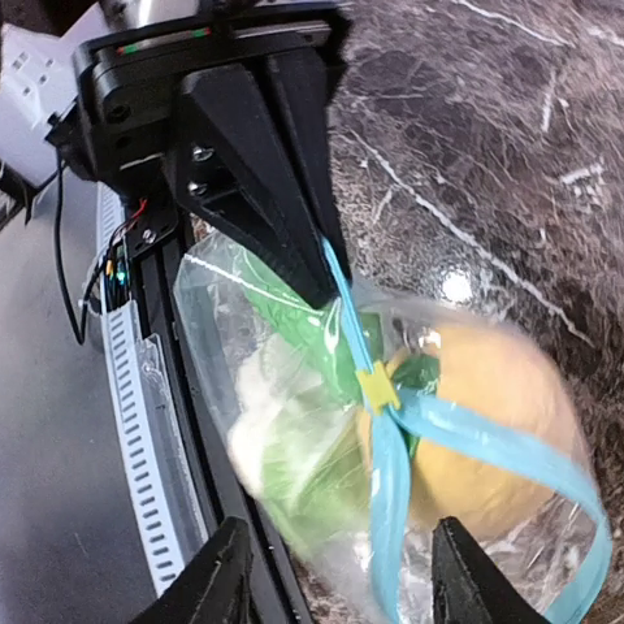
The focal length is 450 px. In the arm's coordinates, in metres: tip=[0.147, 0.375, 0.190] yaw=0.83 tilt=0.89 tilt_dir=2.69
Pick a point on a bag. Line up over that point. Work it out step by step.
Bag: at (382, 416)
Going straight down, the gripper lands at: (440, 503)
Offset right in the image ≈ 0.006 m (measured in the arm's xy plane; from this camera angle, the point appears left of the landing spot)
Offset up in the image ≈ 0.032 m
Image right, in the arm's axes = (cos(yaw), sin(yaw)) = (cos(0.83), sin(0.83)) = (0.675, 0.738)
Image up, in the arm's axes = (-sin(yaw), cos(yaw)) = (-0.738, 0.675)
Move = offset right × image right + offset up × image up = 0.006 × (0.675, 0.738) + 0.032 × (-0.738, 0.675) = (-0.020, 0.026) m
New position = tip + move = (0.147, 0.375) + (-0.020, 0.026) = (0.127, 0.401) m
Length of the move = √((-0.020)² + 0.026²) = 0.033 m
Lined up to begin with (within 0.02 m)? 0.033 ≥ 0.02, so no
